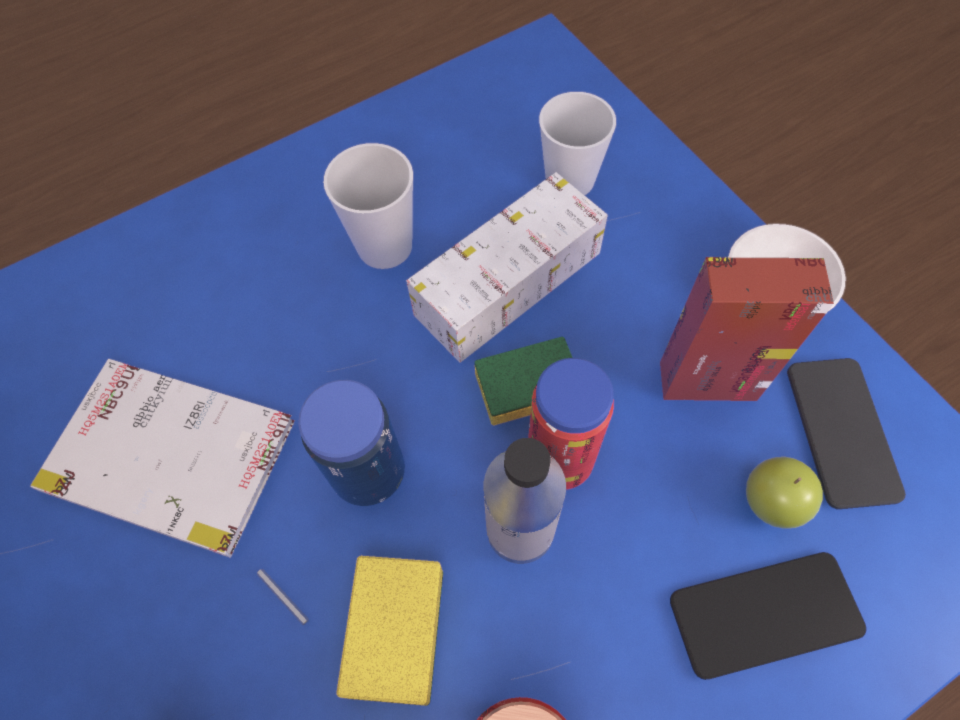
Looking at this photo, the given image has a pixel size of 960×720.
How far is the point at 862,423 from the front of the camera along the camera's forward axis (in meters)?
0.669

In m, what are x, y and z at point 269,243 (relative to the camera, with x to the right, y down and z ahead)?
(-0.227, -0.125, 0.786)

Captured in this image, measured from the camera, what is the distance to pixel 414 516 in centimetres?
64.9

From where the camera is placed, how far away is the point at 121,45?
1944 mm

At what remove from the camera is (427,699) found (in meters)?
0.556

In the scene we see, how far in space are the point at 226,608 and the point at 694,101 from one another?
1.635 m

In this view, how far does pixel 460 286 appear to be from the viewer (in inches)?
26.67

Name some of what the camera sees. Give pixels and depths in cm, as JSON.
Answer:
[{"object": "jar", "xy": [572, 415], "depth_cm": 52.5}, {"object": "cup", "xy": [577, 129], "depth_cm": 78.7}]

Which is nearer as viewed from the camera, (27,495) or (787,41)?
(27,495)

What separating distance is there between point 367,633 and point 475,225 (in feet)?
1.408

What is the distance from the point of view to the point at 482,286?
67.7 centimetres

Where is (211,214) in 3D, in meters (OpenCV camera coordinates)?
(-0.296, -0.161, 0.806)

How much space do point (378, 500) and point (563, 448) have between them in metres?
0.185

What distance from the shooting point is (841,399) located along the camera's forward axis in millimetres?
680

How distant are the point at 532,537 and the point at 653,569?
0.144m

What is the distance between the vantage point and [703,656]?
584mm

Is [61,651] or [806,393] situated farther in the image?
[806,393]

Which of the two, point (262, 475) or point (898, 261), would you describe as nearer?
point (262, 475)
